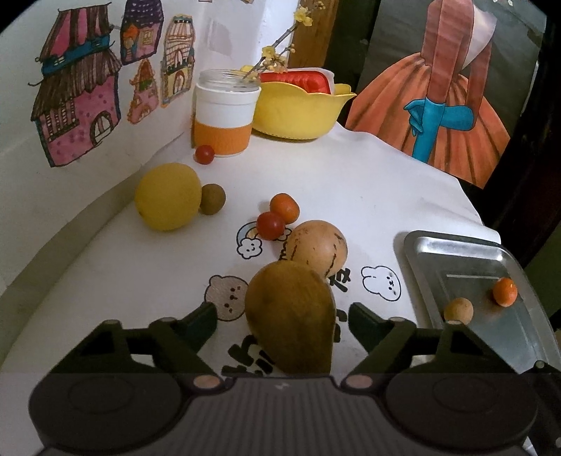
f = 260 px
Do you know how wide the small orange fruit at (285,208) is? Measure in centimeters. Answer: 2.9cm
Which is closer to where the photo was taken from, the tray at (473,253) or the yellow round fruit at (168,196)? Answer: The yellow round fruit
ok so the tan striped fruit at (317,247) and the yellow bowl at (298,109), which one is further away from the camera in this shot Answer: The yellow bowl
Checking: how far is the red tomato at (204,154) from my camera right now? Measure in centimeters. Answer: 29.8cm
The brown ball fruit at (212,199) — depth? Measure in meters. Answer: 0.229m
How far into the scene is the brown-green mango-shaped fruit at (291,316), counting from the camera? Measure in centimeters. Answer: 12.4cm
